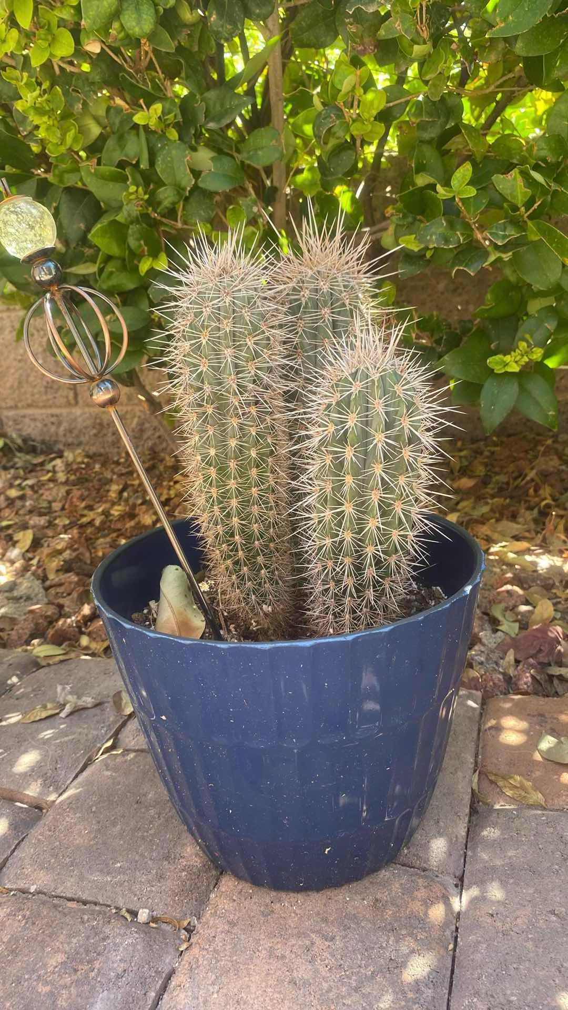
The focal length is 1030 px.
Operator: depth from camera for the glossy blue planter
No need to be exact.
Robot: 30 inches
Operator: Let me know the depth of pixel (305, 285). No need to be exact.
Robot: 35 inches
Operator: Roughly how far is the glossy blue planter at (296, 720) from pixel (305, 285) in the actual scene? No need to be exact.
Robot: 15 inches
